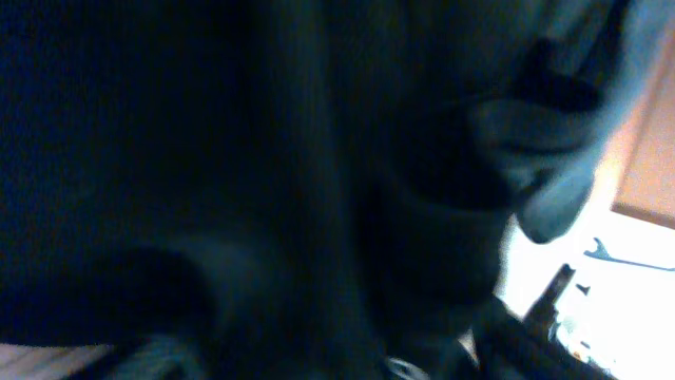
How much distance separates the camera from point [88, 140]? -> ~0.072 m.
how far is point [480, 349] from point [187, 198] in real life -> ~0.083 m.
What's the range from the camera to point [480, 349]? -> ~0.083 m.
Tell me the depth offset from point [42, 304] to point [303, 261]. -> ~0.038 m.
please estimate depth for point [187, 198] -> ~0.089 m.
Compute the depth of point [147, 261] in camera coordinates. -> ~0.085 m.
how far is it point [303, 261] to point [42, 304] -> ~0.065 m.
